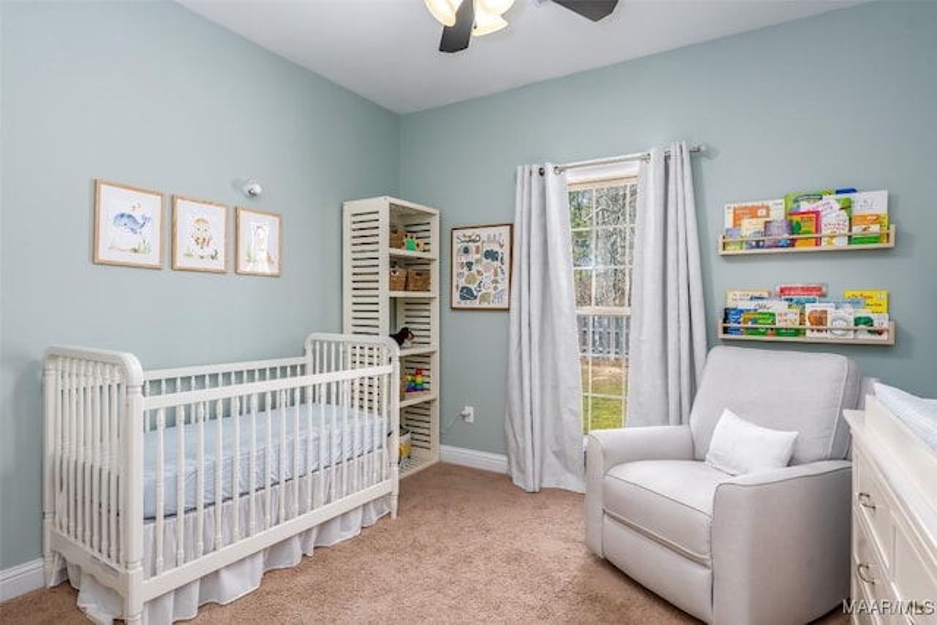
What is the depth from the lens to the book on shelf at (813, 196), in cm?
256.6
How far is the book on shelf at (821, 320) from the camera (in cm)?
252.0
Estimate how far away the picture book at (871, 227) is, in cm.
240.4
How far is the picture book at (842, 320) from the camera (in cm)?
247.3
